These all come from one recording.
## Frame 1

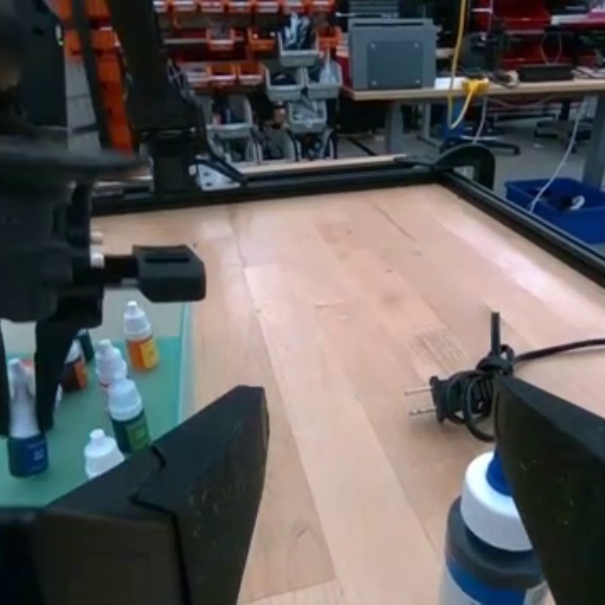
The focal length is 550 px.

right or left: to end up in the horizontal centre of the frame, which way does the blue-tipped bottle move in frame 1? right
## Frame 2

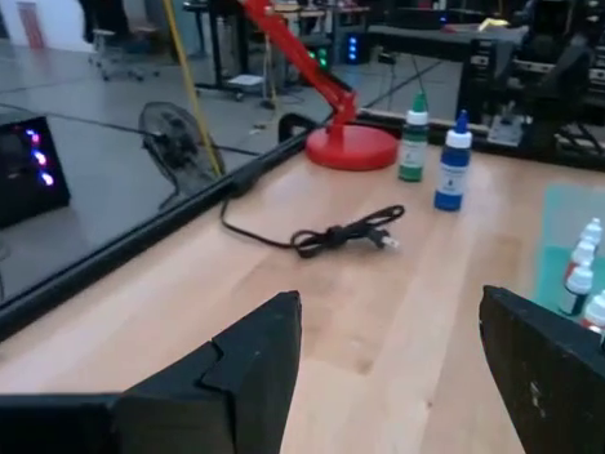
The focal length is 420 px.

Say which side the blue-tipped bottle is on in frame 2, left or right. right
